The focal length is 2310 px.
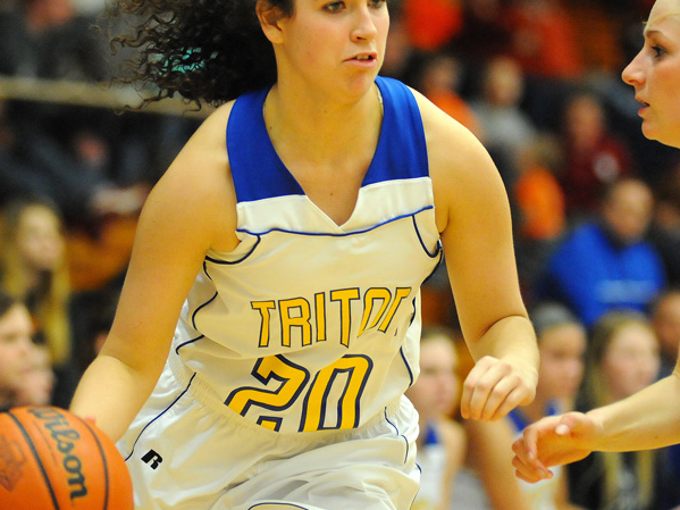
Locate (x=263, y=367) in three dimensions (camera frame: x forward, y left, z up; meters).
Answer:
(5.42, 0.18, -0.26)

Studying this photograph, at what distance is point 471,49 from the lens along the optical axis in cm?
1997

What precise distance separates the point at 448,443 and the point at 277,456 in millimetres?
3822

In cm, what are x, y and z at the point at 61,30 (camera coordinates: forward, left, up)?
(1458, 176, 142)

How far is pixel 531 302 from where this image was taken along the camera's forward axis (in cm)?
1482

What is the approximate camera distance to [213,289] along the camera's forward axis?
217 inches

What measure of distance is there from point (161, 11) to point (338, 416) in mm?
1201

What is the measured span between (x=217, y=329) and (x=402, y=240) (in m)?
0.51

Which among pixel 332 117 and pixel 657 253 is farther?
pixel 657 253

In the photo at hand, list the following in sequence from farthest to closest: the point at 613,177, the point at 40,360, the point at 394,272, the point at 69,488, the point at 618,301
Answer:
1. the point at 613,177
2. the point at 618,301
3. the point at 40,360
4. the point at 394,272
5. the point at 69,488

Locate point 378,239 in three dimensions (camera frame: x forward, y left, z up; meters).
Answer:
(5.27, -0.09, 0.04)

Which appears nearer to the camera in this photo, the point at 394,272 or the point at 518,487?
the point at 394,272

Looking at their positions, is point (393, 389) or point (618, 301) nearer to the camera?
point (393, 389)

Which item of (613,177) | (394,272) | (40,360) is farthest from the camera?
(613,177)

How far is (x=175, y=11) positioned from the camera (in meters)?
5.88

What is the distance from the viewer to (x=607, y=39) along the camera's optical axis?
25229 mm

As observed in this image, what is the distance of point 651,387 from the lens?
5.70 metres

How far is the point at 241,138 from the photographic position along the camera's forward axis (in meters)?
5.30

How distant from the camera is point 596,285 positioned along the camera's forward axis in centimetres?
1444

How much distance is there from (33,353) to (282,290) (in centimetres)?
312

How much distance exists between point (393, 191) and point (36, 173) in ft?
28.2

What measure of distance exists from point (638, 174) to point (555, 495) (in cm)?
968

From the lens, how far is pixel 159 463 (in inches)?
226
